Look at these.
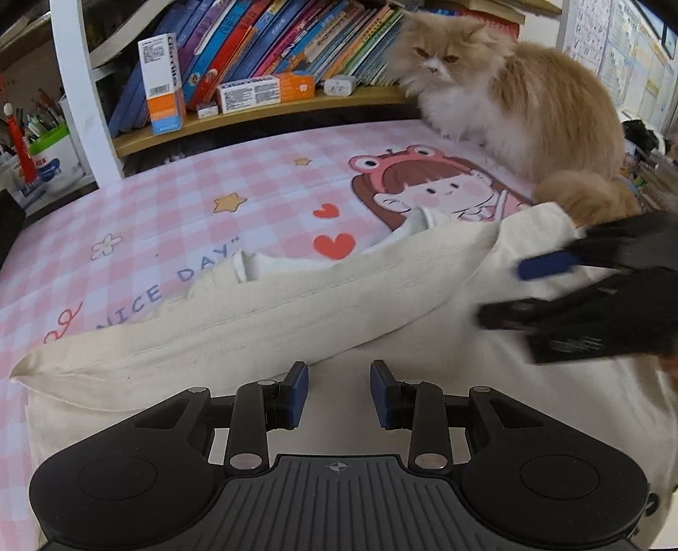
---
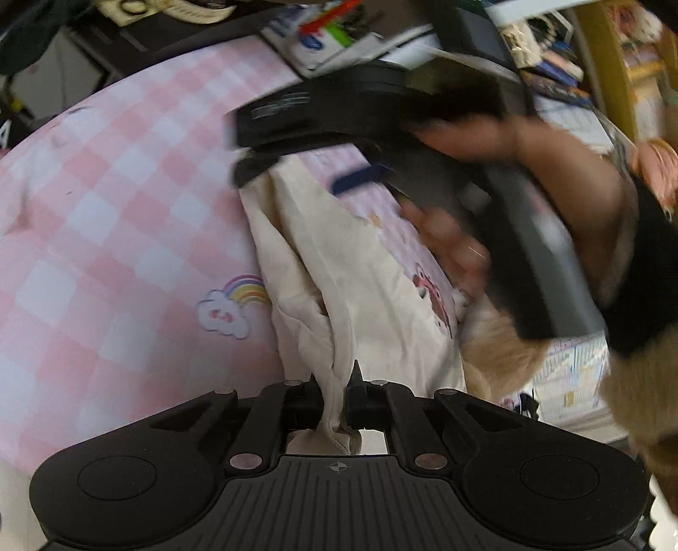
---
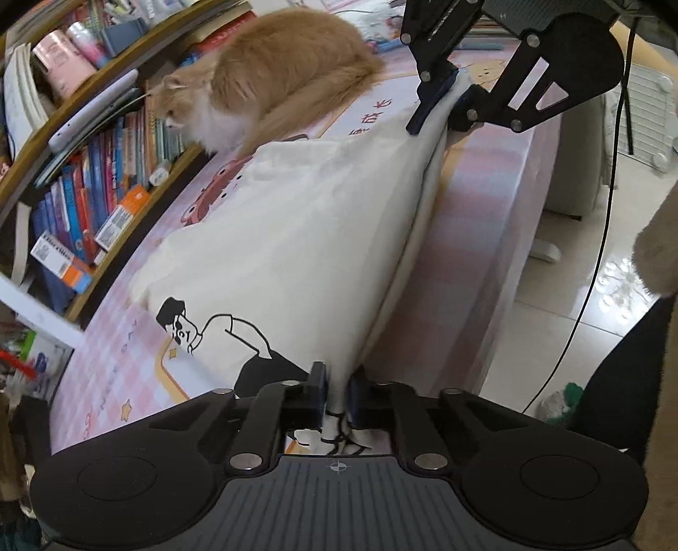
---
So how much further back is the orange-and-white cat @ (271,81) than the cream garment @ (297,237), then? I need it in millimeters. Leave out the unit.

157

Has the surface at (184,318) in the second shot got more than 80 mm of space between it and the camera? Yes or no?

yes

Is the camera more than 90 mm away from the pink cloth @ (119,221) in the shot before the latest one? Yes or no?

yes

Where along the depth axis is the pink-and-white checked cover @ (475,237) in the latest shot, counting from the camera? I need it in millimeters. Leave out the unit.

185

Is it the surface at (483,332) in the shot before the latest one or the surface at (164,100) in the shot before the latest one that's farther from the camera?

surface at (483,332) in the shot before the latest one

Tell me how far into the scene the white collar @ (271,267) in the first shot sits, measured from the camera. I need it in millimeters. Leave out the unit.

220

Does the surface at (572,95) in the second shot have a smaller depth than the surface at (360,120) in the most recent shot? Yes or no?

no

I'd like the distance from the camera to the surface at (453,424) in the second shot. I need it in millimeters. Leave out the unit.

76

